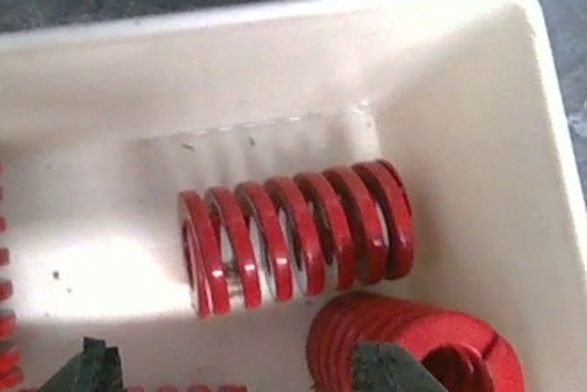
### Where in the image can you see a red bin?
red bin not found

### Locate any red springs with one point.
x=296, y=239

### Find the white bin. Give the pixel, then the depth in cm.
x=500, y=91, 13.5 centimetres

